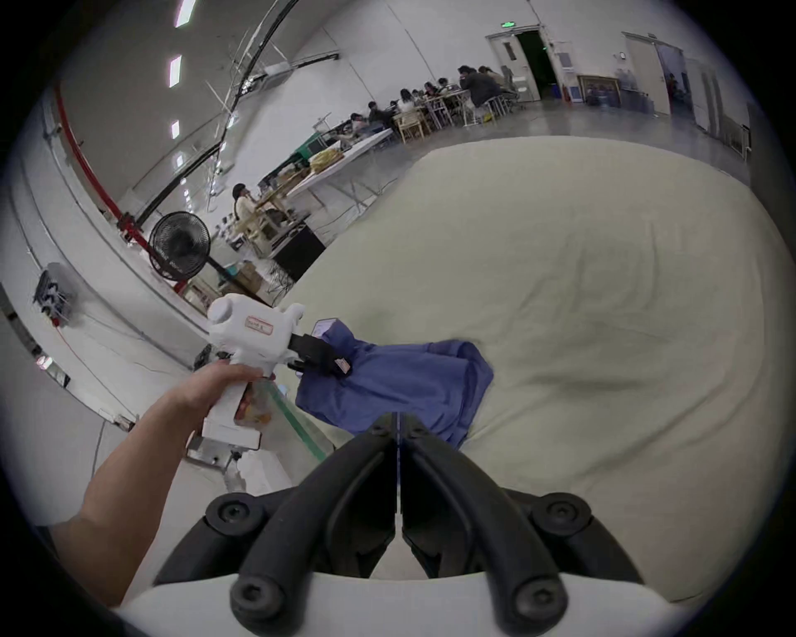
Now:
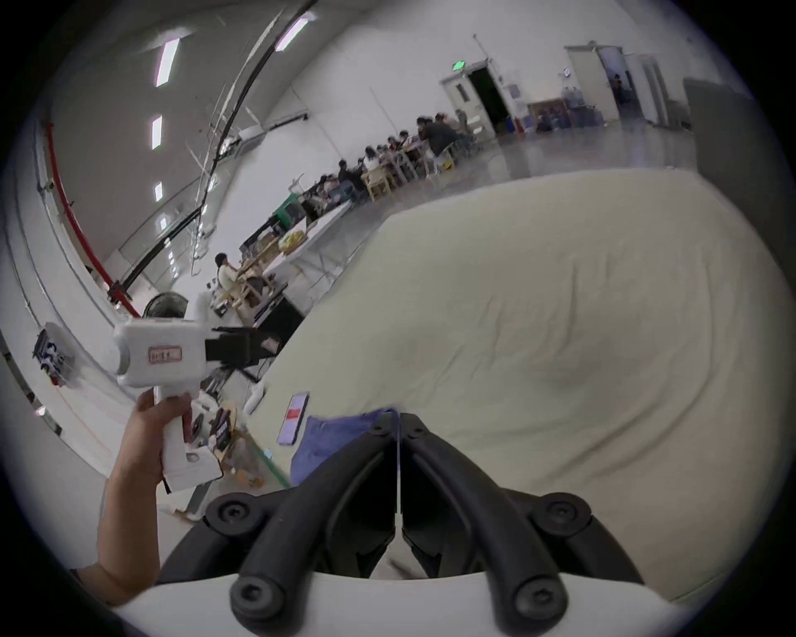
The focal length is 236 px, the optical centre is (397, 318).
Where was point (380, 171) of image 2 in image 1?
[415, 114]
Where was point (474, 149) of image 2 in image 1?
[517, 107]
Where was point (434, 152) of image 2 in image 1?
[474, 103]
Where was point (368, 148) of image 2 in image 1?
[404, 91]
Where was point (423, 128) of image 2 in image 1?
[466, 77]
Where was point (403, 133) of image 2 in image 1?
[442, 81]
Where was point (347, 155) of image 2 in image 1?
[379, 97]
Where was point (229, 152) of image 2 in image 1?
[253, 87]
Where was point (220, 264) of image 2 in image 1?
[238, 195]
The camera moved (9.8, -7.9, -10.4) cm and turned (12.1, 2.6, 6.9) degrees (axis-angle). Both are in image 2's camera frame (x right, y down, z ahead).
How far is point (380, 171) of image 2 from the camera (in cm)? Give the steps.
Same point in image 1: (415, 114)
Lens distortion: too large to triangulate
Estimated depth ≈ 466.9 cm
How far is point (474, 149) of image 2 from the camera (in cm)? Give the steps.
Same point in image 1: (517, 107)
Lens distortion: too large to triangulate
Estimated depth ≈ 454.1 cm
